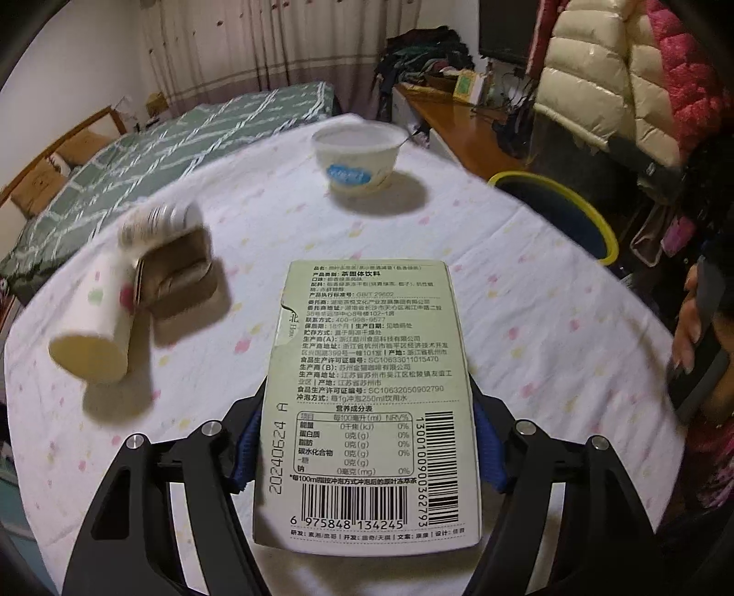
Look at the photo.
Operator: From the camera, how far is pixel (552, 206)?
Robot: About 41.3 cm
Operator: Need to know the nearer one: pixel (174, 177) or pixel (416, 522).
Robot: Pixel (416, 522)
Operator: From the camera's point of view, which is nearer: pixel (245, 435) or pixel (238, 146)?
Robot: Pixel (245, 435)
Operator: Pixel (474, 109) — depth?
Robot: About 111.8 cm
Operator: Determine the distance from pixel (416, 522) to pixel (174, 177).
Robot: About 106.6 cm
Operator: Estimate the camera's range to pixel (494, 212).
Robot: About 23.8 cm
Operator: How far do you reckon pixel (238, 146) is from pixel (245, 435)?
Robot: About 99.6 cm
